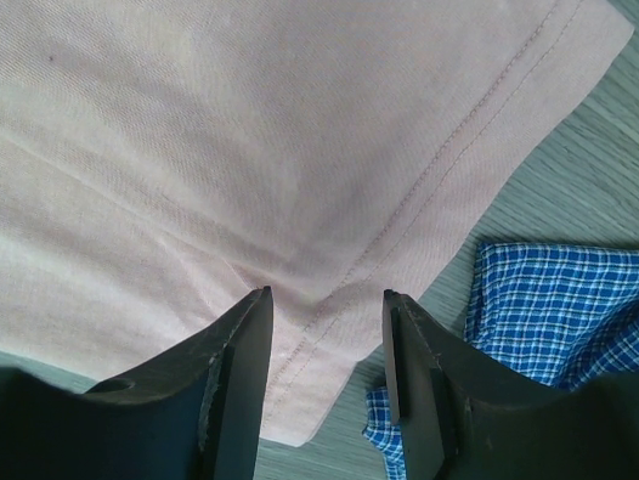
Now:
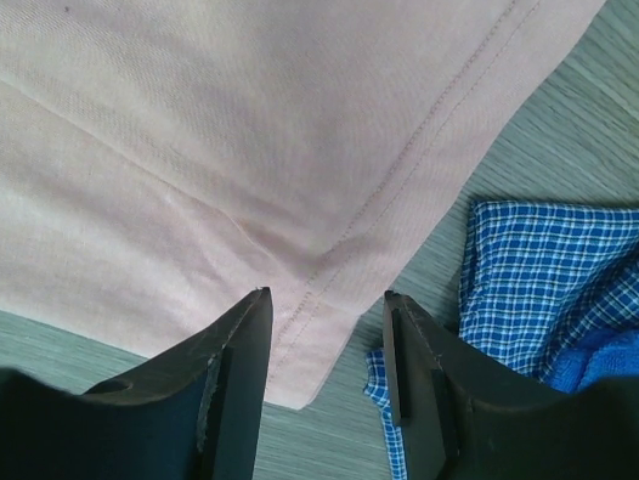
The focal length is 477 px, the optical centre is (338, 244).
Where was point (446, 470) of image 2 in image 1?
on the gripper
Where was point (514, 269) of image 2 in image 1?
[522, 312]
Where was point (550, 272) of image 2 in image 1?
[561, 316]
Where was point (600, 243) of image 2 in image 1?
[615, 287]
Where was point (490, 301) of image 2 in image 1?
[496, 345]
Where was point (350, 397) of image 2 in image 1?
[350, 432]
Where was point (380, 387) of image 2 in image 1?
[380, 431]
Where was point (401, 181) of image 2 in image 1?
[403, 226]
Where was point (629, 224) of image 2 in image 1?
out of view
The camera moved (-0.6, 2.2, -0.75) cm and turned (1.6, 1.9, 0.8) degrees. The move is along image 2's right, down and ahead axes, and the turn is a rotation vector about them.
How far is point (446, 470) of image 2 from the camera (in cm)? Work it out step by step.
In image 1: it moves with the camera, so can't triangulate
Estimated depth ≈ 7.3 cm
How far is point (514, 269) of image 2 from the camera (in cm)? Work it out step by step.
In image 1: (522, 312)
Lens distortion: small
With the camera's turn undone = (522, 312) rotated by (-1.6, -1.9, -0.8) degrees = (506, 322)
Shift in y = 322 - 269 = 53 px
Pixels from centre = 322 - 244 = 78 px
Depth = (focal length · move down - pixels from centre · move ahead) / shift = (477 · 2.2 - 78 · (-0.75)) / 53 = (1049.4 - (-58.5)) / 53 = 1107.9 / 53 = 20.9 cm
